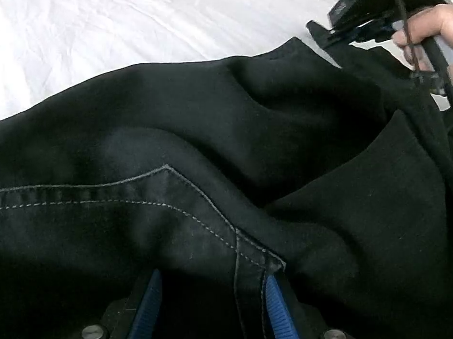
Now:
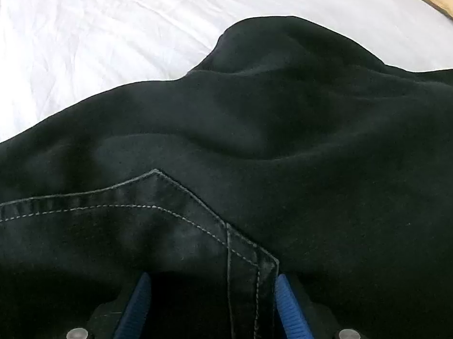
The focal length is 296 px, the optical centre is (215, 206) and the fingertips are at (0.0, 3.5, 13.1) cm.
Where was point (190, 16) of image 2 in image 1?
[186, 24]
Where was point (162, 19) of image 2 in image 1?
[157, 24]
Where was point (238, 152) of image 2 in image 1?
[245, 154]
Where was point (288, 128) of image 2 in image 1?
[294, 134]
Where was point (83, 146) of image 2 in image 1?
[90, 135]
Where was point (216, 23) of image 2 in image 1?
[211, 35]
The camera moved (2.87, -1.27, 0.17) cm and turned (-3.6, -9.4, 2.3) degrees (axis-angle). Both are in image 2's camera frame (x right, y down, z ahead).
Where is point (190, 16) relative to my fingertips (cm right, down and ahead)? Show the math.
In image 1: (186, 24)
Lens distortion: too large to triangulate
Depth ≈ 25.7 cm
Right of the camera ≈ -2.5 cm
Down from the camera ≈ -19.6 cm
From the fingertips = (right, down, depth) - fingertips = (-2.5, -19.6, 25.7) - (0.0, 3.5, 13.1) = (-2.5, -23.1, 12.6) cm
Would closing now pinch that exact spot? no
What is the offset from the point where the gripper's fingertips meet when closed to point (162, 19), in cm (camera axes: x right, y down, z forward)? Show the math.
In image 1: (157, 24)
Lens distortion: noticeable, but triangulation still works here
With the camera's turn undone = (157, 24) rotated by (3.6, 9.4, -2.3) degrees = (197, 3)
Disparity in x = 197 - 162 = 35 px
Pixels from centre = 197 - 215 = -18 px
Depth = (focal length · move right - pixels from centre · move ahead) / disparity = (296 · 2.87 - (-18) · 0.17) / 35 = (849.52 - (-3.06)) / 35 = 852.58 / 35 = 24.4 cm
Right of the camera ≈ -5.2 cm
Down from the camera ≈ -18.3 cm
From the fingertips = (right, down, depth) - fingertips = (-5.2, -18.3, 24.4) - (0.0, 3.5, 13.1) = (-5.2, -21.8, 11.3) cm
Would closing now pinch that exact spot? no
